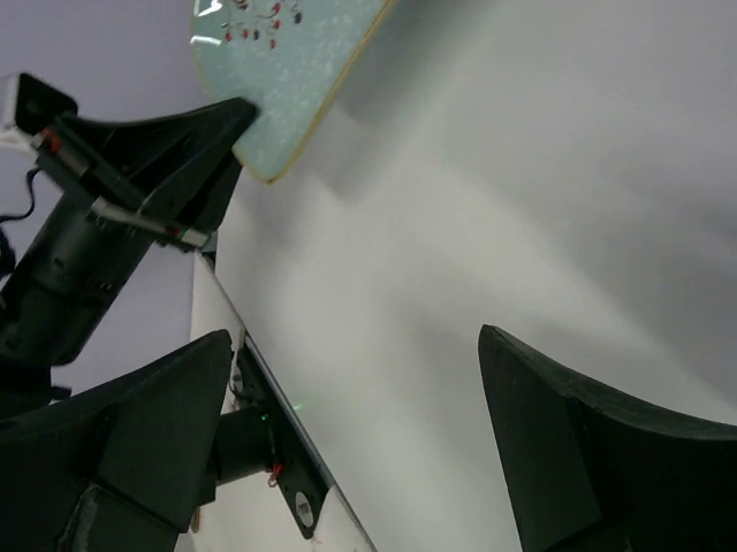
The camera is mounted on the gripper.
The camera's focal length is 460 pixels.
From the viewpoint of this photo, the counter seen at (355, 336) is 0.31 metres away.
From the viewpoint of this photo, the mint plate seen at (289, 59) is 0.23 metres away.
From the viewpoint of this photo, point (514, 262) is 0.20 metres away.
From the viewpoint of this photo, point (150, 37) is 0.46 metres away.
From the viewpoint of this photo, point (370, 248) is 0.29 metres away.
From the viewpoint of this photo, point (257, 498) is 0.52 metres away.
